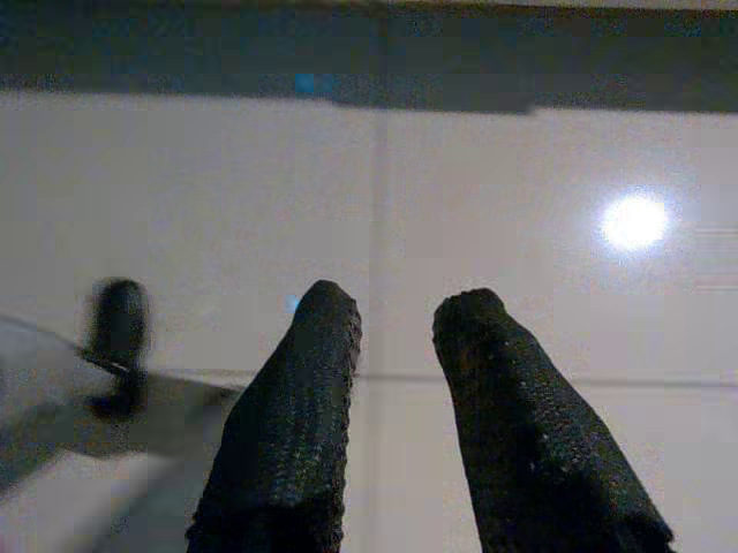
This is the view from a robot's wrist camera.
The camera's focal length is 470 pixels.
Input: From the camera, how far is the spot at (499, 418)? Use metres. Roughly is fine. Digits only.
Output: 0.07
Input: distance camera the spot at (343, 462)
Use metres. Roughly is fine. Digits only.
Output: 0.07
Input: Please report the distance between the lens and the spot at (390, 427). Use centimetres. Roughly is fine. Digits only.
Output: 62
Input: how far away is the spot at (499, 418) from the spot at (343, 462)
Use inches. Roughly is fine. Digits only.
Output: 1
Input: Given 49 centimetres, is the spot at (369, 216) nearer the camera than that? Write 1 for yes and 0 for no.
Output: 0
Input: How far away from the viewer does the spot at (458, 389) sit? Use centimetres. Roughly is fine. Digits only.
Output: 9
